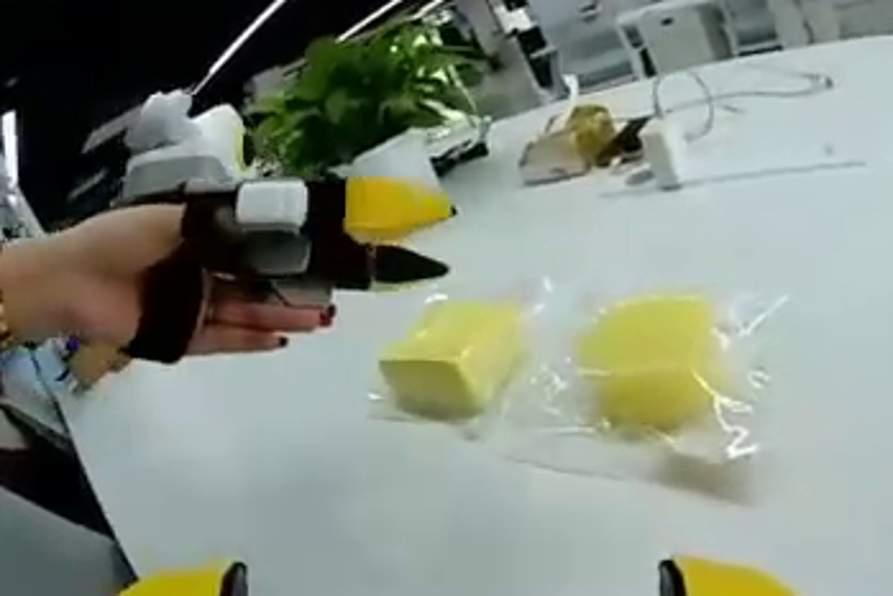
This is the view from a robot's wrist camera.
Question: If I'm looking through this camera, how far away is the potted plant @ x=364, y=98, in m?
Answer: The depth is 0.763 m.

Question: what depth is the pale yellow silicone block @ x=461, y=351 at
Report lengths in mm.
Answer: 345 mm.

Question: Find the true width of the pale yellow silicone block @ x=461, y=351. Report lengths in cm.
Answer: My estimate is 9.5 cm.

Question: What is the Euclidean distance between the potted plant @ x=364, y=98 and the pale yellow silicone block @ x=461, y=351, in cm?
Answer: It's about 57.6 cm.

